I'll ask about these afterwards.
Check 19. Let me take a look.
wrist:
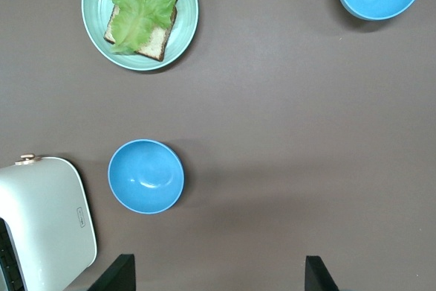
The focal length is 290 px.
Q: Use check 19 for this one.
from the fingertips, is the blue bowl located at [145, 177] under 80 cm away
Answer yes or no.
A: yes
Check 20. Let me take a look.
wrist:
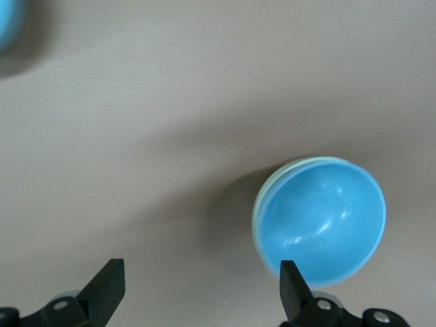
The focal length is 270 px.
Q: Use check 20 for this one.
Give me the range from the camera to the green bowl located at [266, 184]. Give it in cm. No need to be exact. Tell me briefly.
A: It's 29 cm away.
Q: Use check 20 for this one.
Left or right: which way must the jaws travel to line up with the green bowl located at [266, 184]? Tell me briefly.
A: Right, judging by the image.
